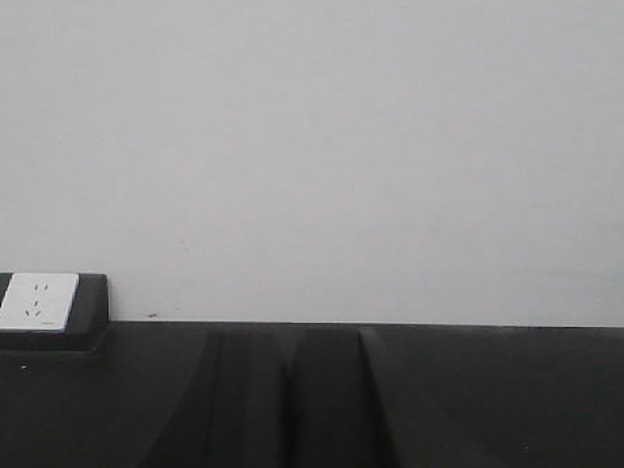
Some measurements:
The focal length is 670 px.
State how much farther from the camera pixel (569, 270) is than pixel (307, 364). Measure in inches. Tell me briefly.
30.8 inches farther.
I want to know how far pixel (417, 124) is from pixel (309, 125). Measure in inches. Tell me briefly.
I'd say 5.2 inches.
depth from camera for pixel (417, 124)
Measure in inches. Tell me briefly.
It's about 32.6 inches away.
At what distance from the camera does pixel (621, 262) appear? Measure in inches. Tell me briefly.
I'd say 35.0 inches.
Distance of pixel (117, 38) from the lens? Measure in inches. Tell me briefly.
31.1 inches or so.
